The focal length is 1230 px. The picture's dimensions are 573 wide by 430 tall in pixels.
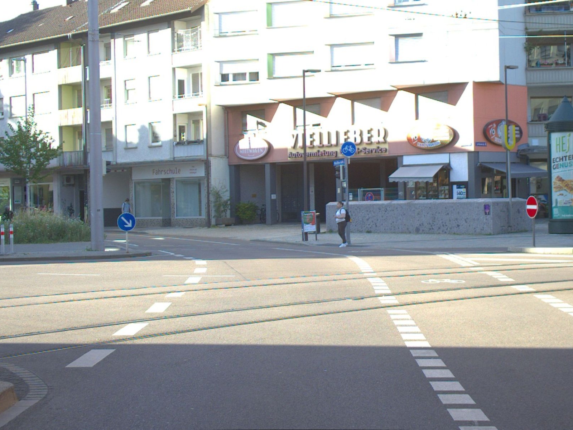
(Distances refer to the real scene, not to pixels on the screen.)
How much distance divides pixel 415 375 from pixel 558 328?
4.30 meters

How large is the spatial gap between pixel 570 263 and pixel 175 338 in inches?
592

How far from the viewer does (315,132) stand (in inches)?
2664

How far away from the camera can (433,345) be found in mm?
12845

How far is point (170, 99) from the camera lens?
75.0 metres

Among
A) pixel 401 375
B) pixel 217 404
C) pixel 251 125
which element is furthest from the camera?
pixel 251 125

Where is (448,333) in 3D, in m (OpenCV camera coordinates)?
(1.83, 1.33, 13.85)

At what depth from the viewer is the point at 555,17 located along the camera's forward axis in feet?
203

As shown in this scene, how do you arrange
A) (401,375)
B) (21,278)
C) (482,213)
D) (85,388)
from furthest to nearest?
(482,213) → (21,278) → (401,375) → (85,388)

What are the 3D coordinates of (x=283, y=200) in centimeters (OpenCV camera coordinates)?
(-16, -80, 7000)

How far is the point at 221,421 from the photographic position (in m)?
8.50

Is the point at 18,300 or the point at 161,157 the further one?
the point at 161,157

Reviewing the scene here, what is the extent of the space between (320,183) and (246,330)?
190 ft

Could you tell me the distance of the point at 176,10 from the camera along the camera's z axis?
73.0 meters

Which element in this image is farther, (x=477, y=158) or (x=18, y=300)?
(x=477, y=158)

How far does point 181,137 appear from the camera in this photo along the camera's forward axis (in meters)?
74.4

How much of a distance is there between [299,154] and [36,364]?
5716 centimetres

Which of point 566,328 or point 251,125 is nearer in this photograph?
point 566,328

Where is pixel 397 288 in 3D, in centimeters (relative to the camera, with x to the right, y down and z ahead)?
(182, 120, 2007)

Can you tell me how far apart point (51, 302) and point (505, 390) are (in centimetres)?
1057

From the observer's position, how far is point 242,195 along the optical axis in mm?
71642

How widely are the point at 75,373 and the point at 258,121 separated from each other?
60.5m

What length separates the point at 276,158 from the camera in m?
70.0
